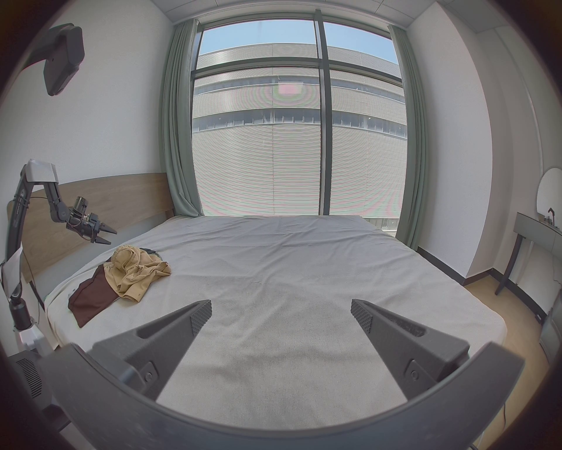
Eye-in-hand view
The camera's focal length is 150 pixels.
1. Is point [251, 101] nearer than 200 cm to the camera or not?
yes
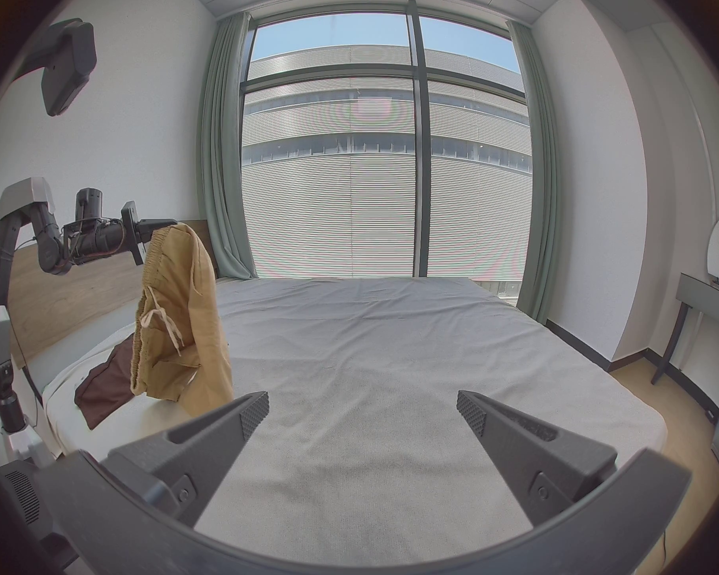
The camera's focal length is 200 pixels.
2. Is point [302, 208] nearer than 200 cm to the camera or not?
yes
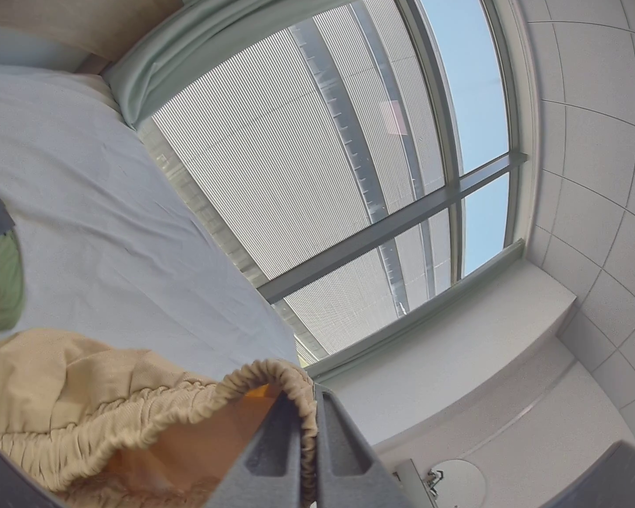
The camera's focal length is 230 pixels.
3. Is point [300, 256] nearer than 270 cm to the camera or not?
yes
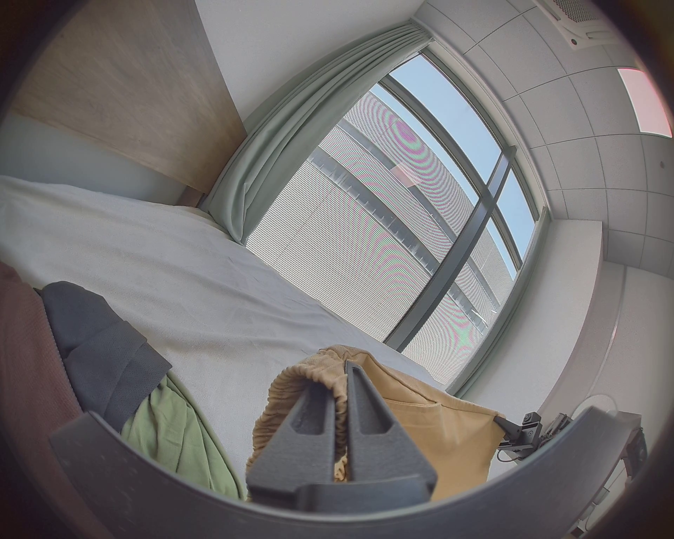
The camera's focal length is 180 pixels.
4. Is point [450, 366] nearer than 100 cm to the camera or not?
no
